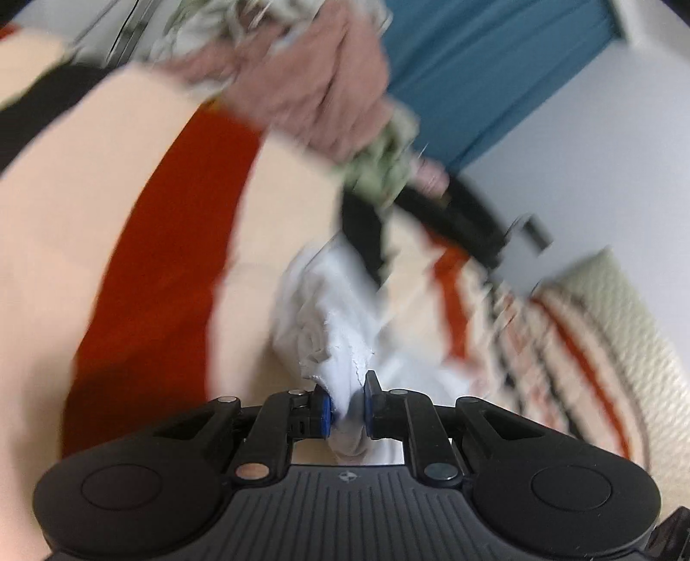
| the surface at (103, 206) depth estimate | 17.6 centimetres |
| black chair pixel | Black chair not visible |
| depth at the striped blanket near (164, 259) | 19.8 centimetres |
